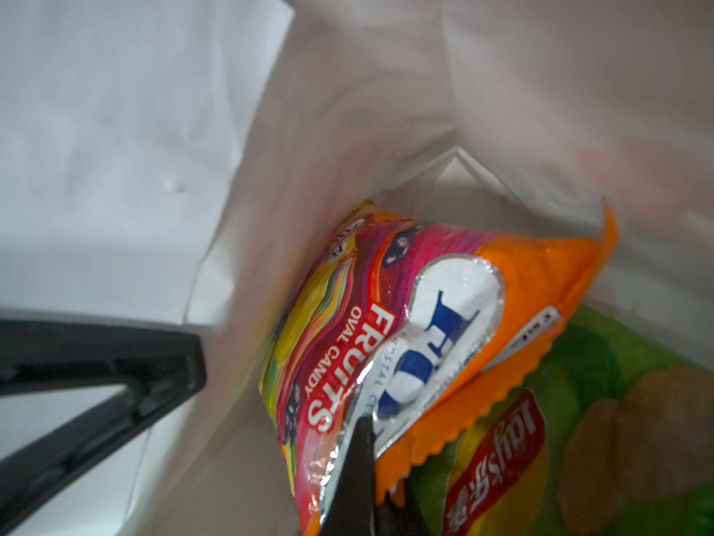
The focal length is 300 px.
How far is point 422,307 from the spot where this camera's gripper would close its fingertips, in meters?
0.04

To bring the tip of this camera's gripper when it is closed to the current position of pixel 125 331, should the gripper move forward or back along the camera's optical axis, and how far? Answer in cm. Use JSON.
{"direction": "back", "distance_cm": 2.1}

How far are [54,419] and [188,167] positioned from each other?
6.5 centimetres

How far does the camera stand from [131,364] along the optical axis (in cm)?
7.6

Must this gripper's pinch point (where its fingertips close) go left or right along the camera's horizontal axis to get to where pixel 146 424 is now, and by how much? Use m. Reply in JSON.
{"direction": "left", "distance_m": 0.061}

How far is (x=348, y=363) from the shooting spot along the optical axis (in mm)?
96

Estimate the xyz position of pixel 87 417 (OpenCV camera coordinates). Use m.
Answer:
(-0.066, 0.034, 0.079)

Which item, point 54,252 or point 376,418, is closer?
point 54,252

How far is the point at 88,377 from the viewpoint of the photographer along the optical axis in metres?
0.07

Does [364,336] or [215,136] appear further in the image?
[364,336]

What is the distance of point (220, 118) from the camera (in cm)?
6.2

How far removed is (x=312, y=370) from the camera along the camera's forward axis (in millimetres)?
104

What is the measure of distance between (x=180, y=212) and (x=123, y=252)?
15mm

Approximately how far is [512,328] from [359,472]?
0.05 meters

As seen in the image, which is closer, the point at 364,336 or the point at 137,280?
the point at 137,280

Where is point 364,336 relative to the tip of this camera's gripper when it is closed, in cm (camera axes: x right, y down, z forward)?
(-0.2, -2.8, 0.1)

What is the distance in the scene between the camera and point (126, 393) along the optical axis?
0.08 m

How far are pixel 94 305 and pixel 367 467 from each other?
2.78 inches

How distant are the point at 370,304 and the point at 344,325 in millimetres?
12

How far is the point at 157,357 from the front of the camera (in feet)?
0.26

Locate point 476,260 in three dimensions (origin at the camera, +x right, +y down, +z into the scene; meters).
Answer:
(0.033, -0.002, 0.081)

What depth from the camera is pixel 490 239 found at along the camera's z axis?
0.280 feet

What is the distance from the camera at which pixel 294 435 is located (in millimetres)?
101

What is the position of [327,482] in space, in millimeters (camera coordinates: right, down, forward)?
(-8, 57, 88)

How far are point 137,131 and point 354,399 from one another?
0.08 m
